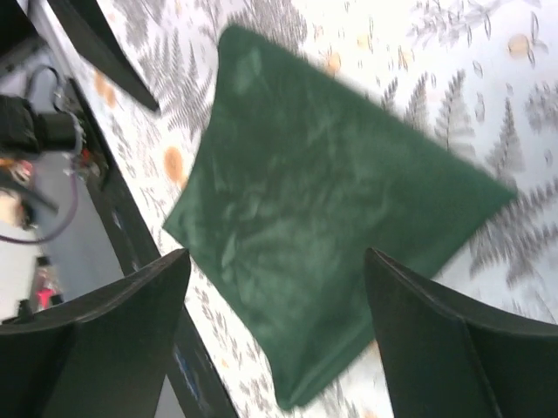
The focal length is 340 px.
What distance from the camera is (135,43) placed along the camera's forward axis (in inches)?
16.10

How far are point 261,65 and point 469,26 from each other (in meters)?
0.154

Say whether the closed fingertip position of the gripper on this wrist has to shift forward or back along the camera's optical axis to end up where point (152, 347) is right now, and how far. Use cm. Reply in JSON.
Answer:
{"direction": "back", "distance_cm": 4.5}

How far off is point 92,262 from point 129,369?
0.619 m

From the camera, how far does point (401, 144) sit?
8.40 inches

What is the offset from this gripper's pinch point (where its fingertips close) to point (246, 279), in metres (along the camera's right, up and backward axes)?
(-0.031, -0.046, -0.183)

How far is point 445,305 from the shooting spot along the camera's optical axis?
85 mm

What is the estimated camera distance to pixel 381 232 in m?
0.231

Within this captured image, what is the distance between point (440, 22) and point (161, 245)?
37.6 cm

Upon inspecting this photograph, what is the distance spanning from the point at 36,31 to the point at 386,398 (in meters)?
0.348

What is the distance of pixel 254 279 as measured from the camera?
32.4 centimetres

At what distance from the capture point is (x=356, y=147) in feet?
0.768

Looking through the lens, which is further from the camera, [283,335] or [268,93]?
[283,335]

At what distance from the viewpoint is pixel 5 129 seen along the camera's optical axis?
0.448 meters

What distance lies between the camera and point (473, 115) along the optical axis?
7.27 inches

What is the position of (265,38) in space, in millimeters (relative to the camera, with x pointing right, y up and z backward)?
(-11, 139, -272)

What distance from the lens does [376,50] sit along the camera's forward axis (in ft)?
0.705

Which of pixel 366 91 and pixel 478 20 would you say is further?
pixel 366 91

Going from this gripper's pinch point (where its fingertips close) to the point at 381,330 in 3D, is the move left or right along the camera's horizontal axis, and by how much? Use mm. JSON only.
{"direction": "right", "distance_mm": 39}

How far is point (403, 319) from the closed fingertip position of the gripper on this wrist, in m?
0.062

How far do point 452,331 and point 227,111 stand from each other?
28.2cm

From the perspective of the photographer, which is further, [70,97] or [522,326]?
[70,97]

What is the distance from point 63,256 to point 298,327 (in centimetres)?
67.4

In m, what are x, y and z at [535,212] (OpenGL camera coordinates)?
(0.131, 0.000, -0.173)

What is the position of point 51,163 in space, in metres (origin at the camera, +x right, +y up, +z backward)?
(-0.475, 0.103, -0.706)

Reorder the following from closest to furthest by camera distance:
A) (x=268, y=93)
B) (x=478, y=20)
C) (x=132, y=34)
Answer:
1. (x=478, y=20)
2. (x=268, y=93)
3. (x=132, y=34)

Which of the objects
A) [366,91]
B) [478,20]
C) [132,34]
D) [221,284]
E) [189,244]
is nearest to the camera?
[478,20]
